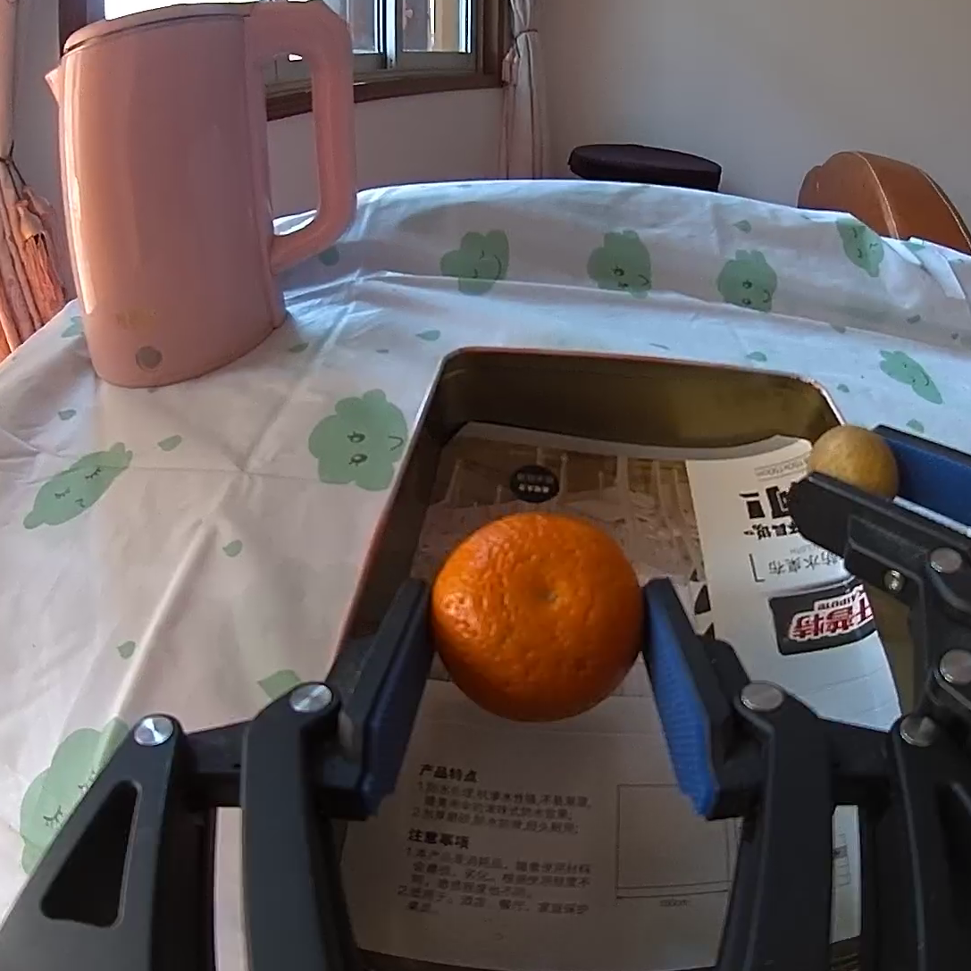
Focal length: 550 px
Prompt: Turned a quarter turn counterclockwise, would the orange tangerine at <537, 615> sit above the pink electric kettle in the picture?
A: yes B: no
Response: A

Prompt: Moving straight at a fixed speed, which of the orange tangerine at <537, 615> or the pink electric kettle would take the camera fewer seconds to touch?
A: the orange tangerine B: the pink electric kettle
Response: A

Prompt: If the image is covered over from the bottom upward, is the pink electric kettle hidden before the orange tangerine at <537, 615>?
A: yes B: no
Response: B

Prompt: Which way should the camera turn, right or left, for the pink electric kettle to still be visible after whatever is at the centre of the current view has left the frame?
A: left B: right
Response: A

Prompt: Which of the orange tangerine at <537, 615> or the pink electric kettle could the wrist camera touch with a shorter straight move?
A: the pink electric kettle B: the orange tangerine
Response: B

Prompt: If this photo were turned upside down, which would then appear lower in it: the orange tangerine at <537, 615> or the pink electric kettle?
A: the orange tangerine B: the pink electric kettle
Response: B

